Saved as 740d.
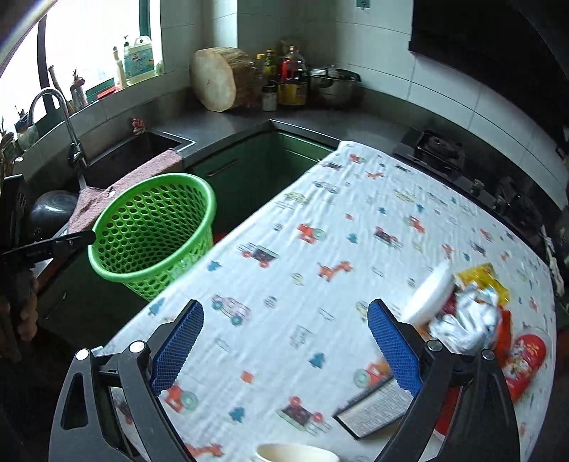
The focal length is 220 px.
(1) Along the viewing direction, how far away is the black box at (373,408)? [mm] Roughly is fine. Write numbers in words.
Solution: one hundred forty-seven millimetres
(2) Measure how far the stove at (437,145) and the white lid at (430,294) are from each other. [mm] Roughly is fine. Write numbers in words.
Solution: seven hundred four millimetres
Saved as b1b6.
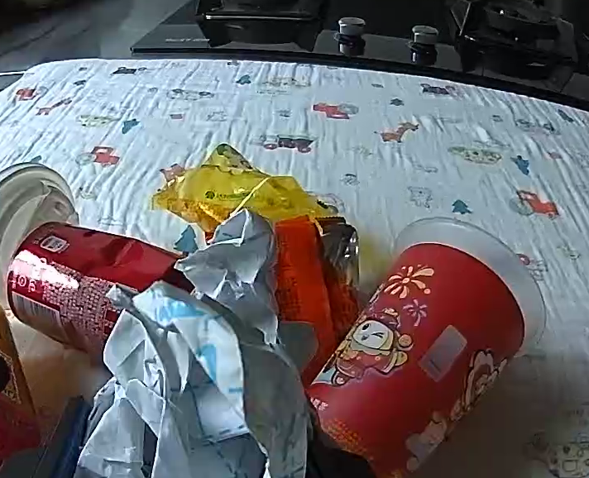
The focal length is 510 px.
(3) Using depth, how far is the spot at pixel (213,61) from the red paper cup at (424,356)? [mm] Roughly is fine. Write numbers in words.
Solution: five hundred twenty-two millimetres
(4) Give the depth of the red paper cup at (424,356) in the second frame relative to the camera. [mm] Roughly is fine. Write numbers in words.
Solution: one hundred ninety-nine millimetres
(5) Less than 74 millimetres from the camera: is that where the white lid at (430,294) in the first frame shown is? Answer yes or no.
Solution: no
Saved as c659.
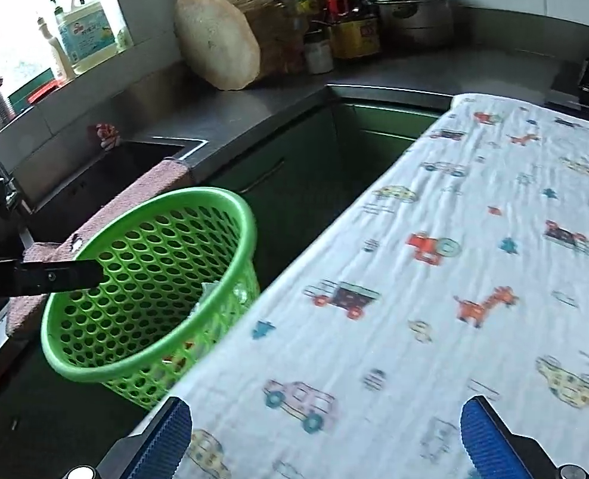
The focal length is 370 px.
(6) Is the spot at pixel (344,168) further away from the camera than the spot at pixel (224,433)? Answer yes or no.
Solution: yes
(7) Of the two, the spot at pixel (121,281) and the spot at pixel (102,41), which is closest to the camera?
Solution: the spot at pixel (121,281)
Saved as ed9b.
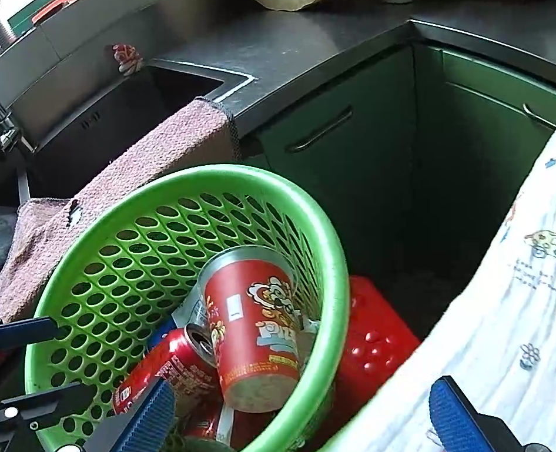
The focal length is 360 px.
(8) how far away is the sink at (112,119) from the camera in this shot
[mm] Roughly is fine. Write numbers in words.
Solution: seven hundred seven millimetres
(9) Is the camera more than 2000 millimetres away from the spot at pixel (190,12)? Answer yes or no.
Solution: no
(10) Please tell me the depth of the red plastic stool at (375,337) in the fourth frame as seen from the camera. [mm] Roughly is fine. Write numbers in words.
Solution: four hundred twenty-three millimetres
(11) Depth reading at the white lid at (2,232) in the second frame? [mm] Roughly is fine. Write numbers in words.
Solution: two hundred forty-five millimetres
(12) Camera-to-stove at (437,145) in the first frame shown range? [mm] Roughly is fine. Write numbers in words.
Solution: five hundred ninety-three millimetres
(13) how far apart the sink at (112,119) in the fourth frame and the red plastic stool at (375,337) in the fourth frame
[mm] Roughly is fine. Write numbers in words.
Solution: six hundred seventy-three millimetres
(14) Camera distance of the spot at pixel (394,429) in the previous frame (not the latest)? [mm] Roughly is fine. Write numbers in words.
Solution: one hundred eighty-seven millimetres
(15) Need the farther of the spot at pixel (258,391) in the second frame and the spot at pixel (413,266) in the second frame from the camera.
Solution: the spot at pixel (413,266) in the second frame
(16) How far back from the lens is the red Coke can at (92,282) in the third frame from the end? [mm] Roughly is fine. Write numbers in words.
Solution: two hundred thirty-three millimetres
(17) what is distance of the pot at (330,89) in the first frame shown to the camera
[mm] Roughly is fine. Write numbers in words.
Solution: seven hundred eighty-one millimetres
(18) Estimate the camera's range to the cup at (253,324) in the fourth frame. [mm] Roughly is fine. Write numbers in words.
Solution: two hundred forty-nine millimetres
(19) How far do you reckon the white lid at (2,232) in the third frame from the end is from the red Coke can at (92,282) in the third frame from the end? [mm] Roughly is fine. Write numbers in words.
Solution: sixty-seven millimetres
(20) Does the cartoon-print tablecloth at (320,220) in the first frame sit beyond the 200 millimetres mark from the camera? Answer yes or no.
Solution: yes
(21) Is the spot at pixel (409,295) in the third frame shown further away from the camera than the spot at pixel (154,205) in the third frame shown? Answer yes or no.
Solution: no
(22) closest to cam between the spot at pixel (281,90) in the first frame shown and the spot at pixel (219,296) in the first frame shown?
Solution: the spot at pixel (219,296) in the first frame shown
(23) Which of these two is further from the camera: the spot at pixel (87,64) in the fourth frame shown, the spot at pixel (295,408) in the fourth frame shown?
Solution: the spot at pixel (87,64) in the fourth frame shown
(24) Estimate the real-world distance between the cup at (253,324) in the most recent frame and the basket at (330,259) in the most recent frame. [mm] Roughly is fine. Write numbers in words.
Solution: seventy-eight millimetres
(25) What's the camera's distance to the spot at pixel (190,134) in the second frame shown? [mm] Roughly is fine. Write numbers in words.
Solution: four hundred seventy-one millimetres
